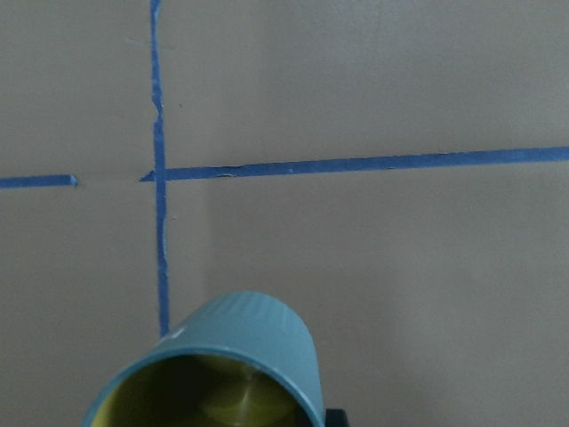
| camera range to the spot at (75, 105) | 36.8 cm. |
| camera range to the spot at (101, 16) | 36.3 cm. |
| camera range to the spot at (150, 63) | 35.4 cm. |
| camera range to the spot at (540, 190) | 29.8 cm. |
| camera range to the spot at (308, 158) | 32.9 cm. |
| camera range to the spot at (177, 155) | 35.0 cm. |
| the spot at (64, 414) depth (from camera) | 37.1 cm. |
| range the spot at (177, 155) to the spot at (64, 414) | 25.7 cm. |
